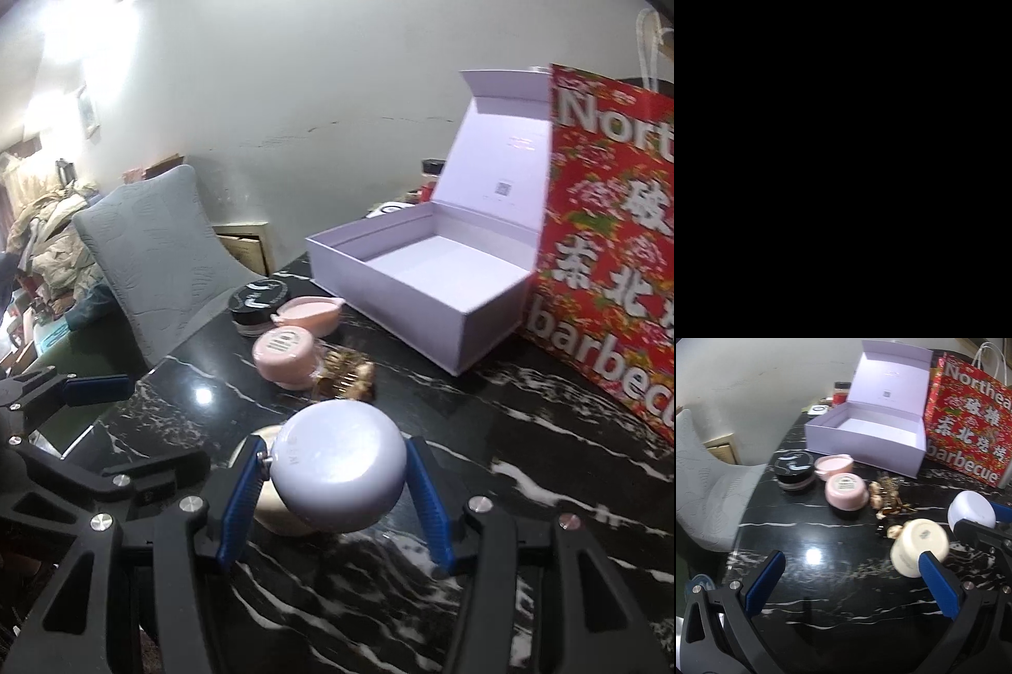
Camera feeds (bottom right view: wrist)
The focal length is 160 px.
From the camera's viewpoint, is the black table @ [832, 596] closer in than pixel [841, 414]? yes
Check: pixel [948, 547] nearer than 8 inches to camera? yes
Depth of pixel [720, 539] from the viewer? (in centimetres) Depth: 46.4 centimetres.
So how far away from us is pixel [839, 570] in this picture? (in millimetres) Somewhere near 161 millimetres.
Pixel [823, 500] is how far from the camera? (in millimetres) The depth is 224 millimetres.
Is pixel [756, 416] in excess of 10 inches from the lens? yes
